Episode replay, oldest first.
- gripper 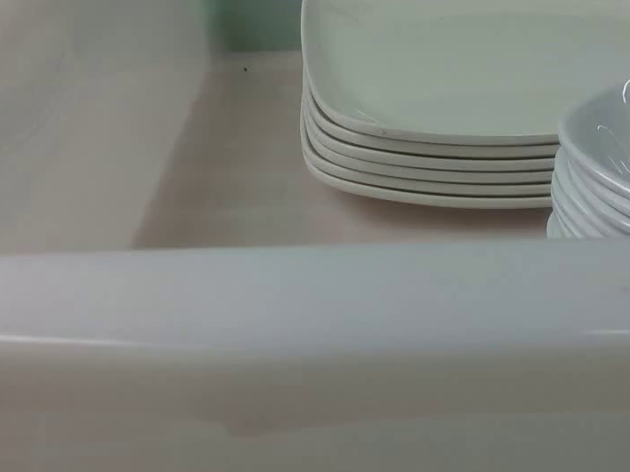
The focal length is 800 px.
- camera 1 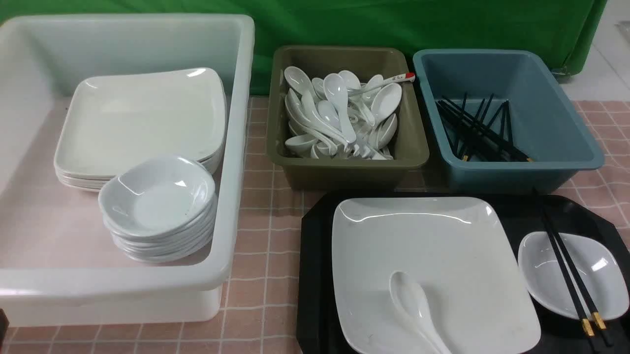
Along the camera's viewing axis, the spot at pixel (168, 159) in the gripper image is 49cm out.
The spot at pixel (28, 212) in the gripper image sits 33cm from the camera.
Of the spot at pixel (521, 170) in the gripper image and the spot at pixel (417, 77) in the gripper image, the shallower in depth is the spot at pixel (521, 170) in the gripper image.
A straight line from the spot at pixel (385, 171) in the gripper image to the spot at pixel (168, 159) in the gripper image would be 16cm long.
